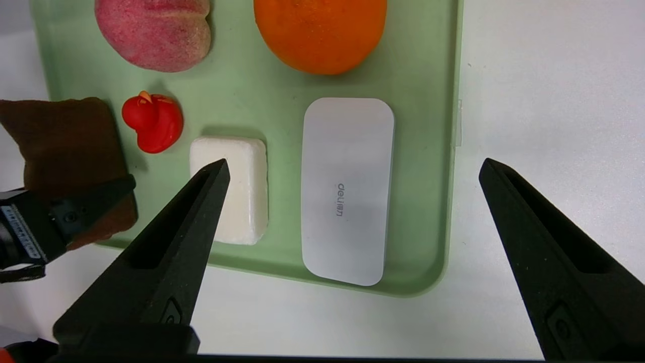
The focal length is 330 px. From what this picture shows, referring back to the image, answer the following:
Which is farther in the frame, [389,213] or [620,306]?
[389,213]

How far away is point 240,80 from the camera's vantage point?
0.873 ft

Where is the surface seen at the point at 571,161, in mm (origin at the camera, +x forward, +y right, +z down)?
(202, 153, -15)

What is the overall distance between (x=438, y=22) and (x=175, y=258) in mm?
212

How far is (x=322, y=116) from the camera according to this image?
220 millimetres

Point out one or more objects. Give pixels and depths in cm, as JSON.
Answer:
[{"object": "white case", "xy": [347, 188], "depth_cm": 22.0}]

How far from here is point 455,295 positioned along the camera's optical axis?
0.784ft

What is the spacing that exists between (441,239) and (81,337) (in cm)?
21.7

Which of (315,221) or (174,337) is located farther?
(315,221)

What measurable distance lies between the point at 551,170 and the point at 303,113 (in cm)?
17.3

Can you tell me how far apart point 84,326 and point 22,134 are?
286mm

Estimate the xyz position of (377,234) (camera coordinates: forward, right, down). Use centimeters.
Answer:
(22.0, 3.5, 3.2)

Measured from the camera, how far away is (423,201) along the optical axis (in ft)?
0.769

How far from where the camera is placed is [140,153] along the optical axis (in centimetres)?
31.5

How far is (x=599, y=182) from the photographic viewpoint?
0.651 ft

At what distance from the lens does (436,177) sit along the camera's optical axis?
22.9cm

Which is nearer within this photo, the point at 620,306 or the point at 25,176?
the point at 620,306

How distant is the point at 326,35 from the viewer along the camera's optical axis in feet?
0.547
